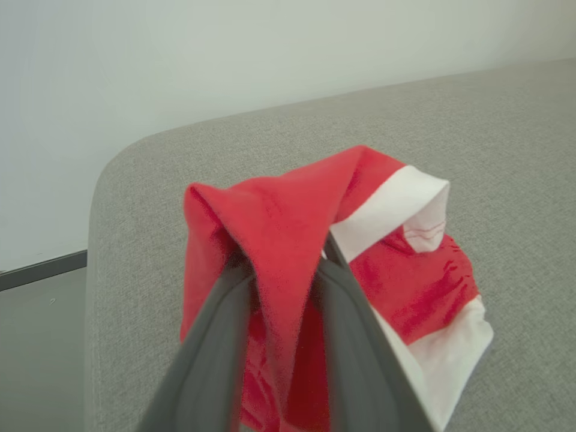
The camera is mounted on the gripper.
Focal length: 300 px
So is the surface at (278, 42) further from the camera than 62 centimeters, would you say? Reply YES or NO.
NO
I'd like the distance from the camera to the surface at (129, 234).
around 17.9 centimeters
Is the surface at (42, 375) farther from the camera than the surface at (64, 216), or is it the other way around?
the surface at (64, 216)
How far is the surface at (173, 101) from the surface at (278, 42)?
around 17.1 centimeters
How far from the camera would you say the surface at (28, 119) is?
around 36.8 centimeters
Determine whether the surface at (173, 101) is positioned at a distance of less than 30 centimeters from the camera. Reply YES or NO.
NO
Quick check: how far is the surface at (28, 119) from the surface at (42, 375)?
around 37.0 centimeters
